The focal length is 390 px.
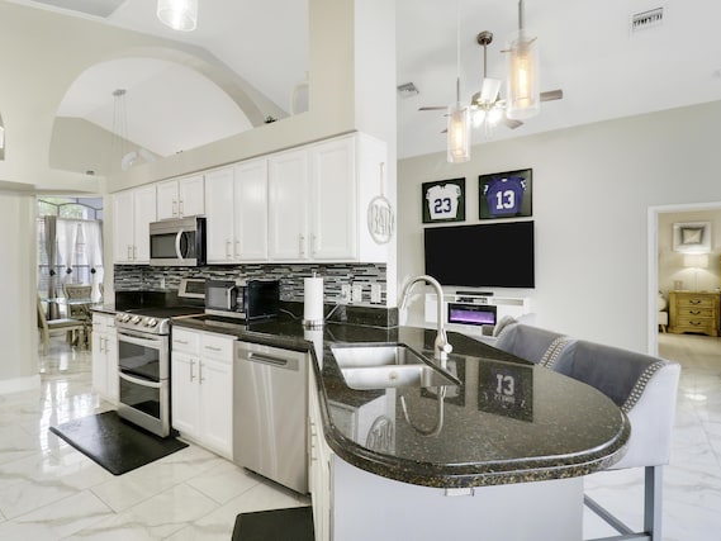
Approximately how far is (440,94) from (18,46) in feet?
14.9

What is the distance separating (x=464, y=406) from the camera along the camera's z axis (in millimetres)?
1110

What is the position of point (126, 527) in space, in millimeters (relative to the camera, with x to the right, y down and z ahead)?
(-1242, 1360, 2001)

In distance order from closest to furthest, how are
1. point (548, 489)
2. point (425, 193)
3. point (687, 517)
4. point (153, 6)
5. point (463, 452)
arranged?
point (463, 452)
point (548, 489)
point (687, 517)
point (153, 6)
point (425, 193)

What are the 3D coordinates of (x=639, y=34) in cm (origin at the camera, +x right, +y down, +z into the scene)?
(268, -228, 386)

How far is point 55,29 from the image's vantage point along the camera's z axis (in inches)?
146

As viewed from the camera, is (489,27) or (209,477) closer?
(209,477)

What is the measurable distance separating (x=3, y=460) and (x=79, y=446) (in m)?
0.46

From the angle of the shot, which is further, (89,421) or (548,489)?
(89,421)

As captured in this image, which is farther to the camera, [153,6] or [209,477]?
[153,6]

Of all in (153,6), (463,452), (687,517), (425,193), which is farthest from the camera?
(425,193)

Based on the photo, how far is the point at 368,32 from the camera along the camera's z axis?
255 centimetres

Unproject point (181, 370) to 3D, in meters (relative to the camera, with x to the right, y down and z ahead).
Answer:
(-1.35, 0.75, 2.86)

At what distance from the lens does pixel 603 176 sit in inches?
206

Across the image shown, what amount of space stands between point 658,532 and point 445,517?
113 cm

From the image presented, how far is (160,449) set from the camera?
284 centimetres

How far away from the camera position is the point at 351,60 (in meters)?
2.46

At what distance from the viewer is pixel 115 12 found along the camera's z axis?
3689 mm

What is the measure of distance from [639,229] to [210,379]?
5.28m

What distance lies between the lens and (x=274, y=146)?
2860 millimetres

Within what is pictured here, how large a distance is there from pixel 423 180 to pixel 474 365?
5533mm

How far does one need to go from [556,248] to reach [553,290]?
23.2 inches

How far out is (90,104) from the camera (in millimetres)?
6264
